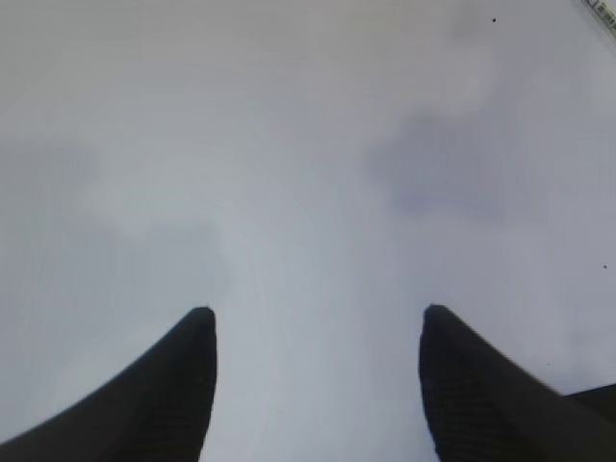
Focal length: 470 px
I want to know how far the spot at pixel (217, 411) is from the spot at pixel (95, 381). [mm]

85 millimetres

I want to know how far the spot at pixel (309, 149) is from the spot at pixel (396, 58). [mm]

88 millimetres

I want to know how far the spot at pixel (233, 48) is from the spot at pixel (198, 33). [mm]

29 millimetres

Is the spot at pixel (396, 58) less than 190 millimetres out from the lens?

No

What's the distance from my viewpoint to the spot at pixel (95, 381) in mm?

320 millimetres

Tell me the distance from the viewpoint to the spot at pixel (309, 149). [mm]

329 millimetres

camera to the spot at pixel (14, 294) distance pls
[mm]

334 millimetres

